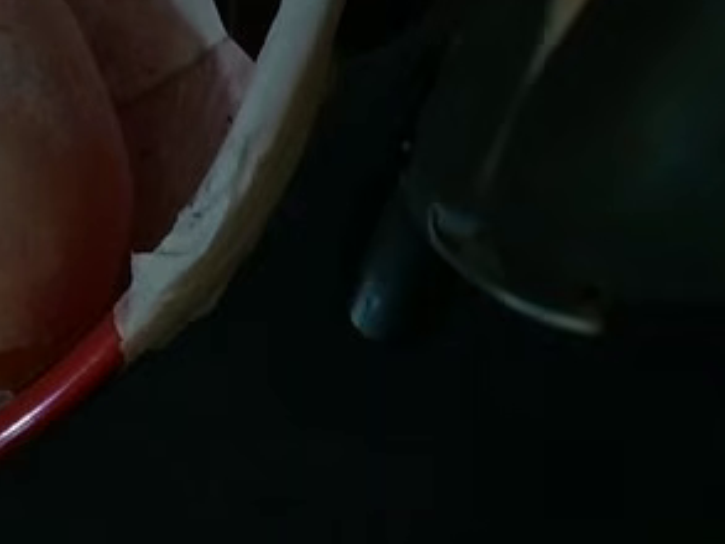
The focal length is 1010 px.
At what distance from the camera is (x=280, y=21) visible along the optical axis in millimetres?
74

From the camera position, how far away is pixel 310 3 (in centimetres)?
7.2

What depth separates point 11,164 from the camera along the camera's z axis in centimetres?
10.8

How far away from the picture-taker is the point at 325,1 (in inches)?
2.87

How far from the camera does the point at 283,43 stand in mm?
74

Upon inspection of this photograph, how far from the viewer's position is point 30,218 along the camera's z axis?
0.106 metres

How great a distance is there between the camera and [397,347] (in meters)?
0.627

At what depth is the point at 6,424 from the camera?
9.6 centimetres

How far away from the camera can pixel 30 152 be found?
0.108 metres
